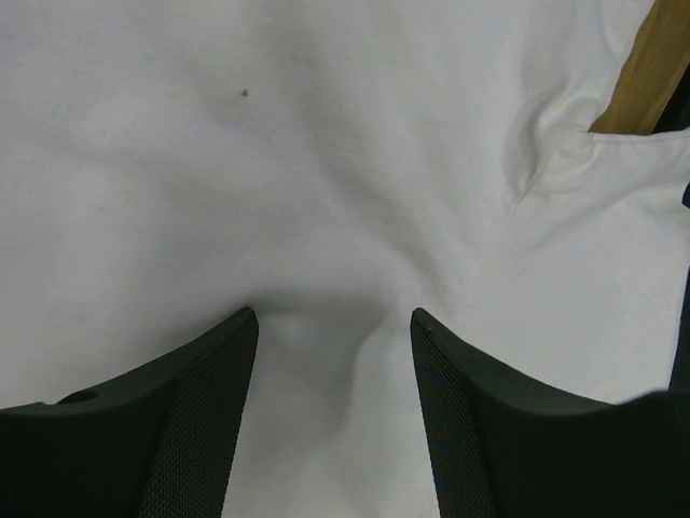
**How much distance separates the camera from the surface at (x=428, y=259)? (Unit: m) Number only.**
0.173

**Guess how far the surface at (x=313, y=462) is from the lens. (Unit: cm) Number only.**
17.6

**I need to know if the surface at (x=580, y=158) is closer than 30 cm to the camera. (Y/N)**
Y.

